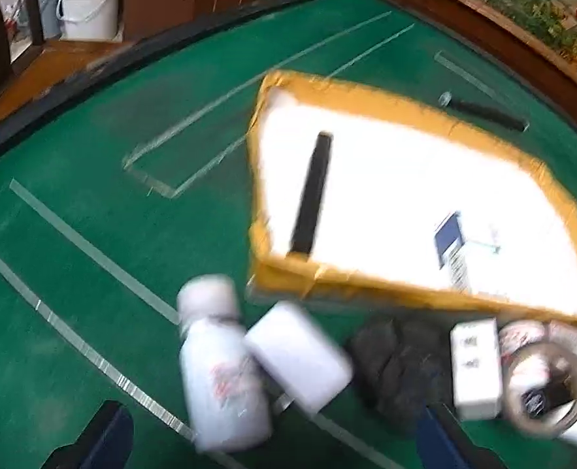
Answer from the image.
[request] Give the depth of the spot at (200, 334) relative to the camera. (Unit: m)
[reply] 0.172 metres
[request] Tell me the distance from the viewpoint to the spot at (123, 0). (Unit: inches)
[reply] 60.7 inches
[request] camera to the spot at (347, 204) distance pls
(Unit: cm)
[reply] 28.2 centimetres
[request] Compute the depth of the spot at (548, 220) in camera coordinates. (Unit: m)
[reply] 0.337 metres
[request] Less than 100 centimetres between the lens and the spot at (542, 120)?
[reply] yes
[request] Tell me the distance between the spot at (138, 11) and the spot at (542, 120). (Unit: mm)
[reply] 1631 millimetres
